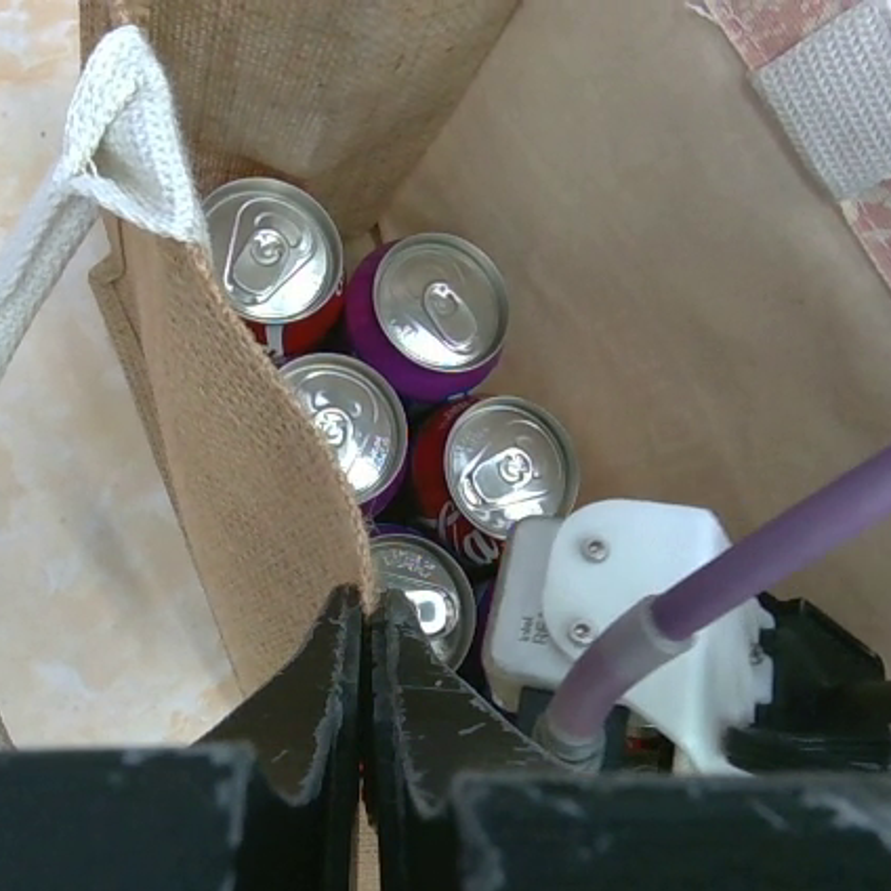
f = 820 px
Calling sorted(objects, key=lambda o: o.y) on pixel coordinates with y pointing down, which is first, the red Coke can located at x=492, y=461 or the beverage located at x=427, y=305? the beverage
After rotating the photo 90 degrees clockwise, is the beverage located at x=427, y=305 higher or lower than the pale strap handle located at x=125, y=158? lower
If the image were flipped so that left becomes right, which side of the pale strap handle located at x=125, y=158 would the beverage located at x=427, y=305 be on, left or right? left
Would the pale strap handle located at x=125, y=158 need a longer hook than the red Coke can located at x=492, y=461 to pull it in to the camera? no
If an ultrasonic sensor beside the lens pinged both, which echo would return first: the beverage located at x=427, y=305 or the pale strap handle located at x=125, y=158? the pale strap handle
